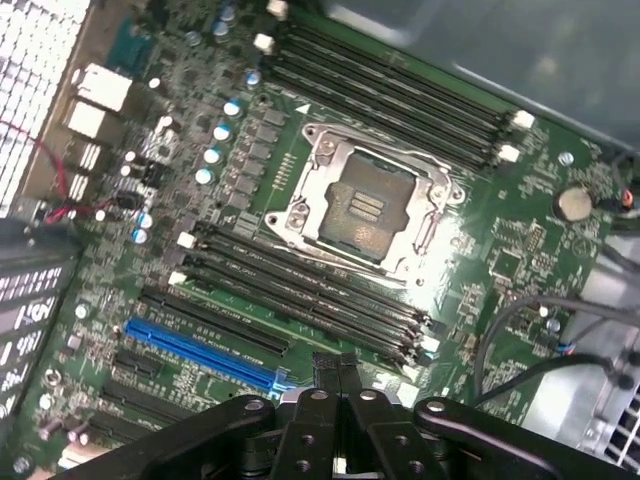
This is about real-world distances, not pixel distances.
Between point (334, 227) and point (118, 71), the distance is 0.149 metres.
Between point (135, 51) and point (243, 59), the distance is 0.060 metres.
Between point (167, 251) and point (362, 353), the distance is 0.127 metres.
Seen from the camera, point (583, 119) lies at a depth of 0.221 metres.
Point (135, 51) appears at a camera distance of 0.219 metres.
